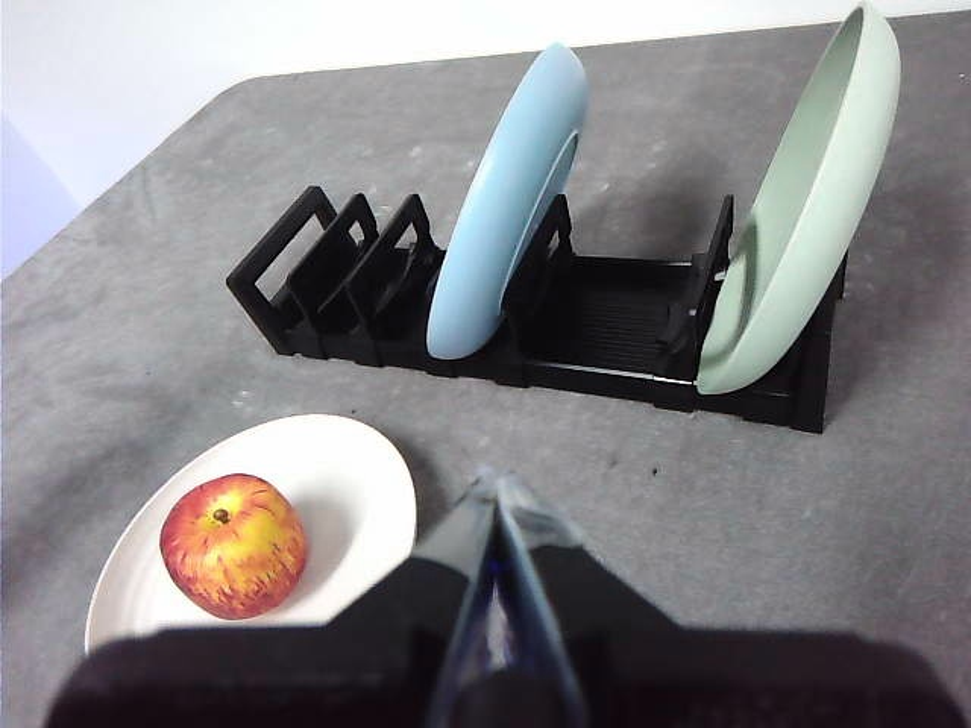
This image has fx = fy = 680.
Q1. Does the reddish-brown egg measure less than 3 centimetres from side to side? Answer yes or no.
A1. No reddish-brown egg visible.

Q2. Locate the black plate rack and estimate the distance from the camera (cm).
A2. 607,326, 46.5 centimetres

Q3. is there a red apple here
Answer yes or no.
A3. Yes.

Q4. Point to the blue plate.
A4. 509,196

